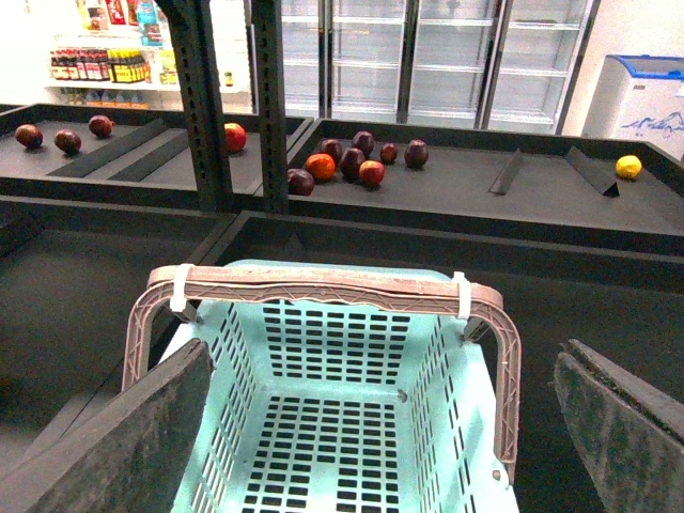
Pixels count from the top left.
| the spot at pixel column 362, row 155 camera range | 1.301 m |
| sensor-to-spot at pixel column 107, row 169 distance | 1.337 m |
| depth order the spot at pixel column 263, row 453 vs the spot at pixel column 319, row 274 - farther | the spot at pixel column 263, row 453 |
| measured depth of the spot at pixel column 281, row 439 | 0.546 m |
